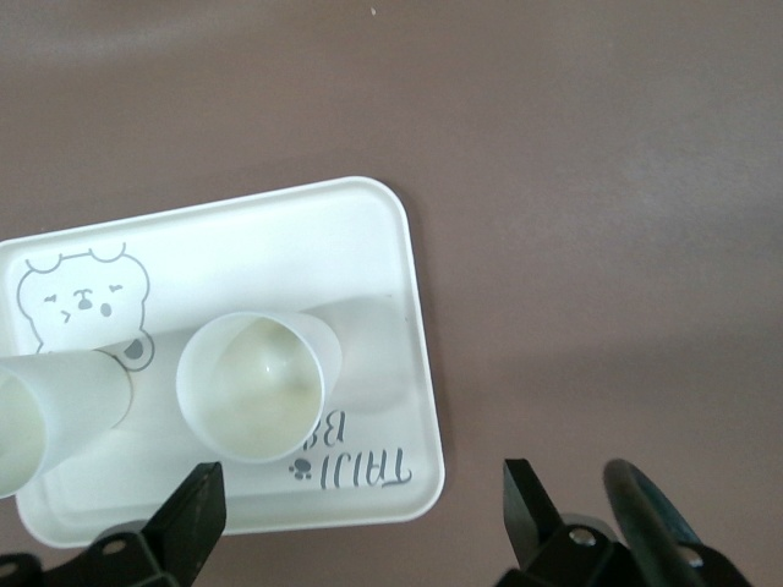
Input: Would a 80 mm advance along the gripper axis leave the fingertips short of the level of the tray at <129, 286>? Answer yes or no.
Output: yes
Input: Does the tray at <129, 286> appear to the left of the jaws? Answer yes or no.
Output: yes
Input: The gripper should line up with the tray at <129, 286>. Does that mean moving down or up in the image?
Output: up
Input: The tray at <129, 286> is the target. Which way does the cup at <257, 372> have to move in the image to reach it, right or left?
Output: left
